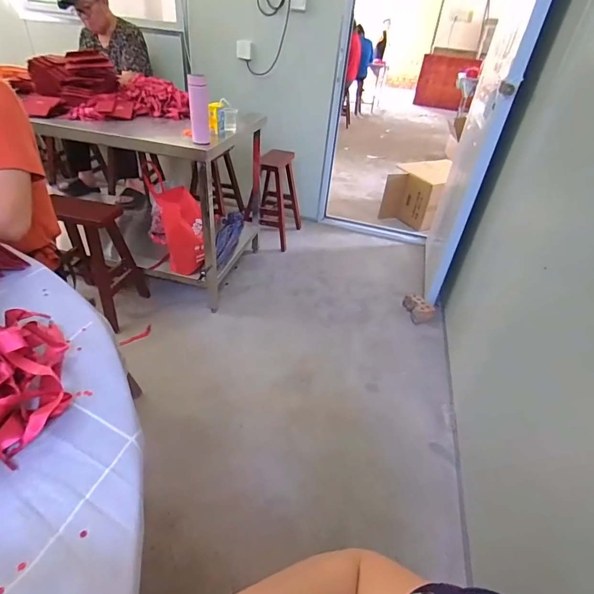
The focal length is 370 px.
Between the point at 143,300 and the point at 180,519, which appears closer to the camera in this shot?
the point at 180,519

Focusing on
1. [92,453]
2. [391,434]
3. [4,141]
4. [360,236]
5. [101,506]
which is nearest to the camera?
[101,506]

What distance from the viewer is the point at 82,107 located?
149.0cm

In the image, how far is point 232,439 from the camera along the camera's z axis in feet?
4.242

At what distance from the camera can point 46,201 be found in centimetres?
88.7

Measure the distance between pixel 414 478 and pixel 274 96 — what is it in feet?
7.013

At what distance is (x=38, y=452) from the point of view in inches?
14.16

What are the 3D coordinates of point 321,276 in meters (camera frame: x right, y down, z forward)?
(0.140, -0.116, 2.133)

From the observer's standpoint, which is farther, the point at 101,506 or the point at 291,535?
the point at 291,535

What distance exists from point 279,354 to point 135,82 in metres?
1.360

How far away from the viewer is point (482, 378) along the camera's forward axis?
109.6 centimetres

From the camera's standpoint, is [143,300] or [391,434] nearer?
[391,434]

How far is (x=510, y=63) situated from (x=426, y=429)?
1.335 meters

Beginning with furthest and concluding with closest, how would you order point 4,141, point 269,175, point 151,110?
point 269,175 > point 151,110 > point 4,141

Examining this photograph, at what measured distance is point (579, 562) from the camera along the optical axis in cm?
81.4

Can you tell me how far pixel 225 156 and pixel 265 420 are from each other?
160.4 centimetres

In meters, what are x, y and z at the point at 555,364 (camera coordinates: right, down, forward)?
(0.550, 0.143, 0.797)

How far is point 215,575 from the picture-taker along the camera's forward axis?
0.973 m

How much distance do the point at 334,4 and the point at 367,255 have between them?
1321 millimetres

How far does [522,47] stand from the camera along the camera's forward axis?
1.282m

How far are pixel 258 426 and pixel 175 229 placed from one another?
0.896m

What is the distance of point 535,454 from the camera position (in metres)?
0.879

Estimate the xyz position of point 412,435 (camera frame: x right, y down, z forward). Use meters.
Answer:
(0.408, 0.489, 1.322)
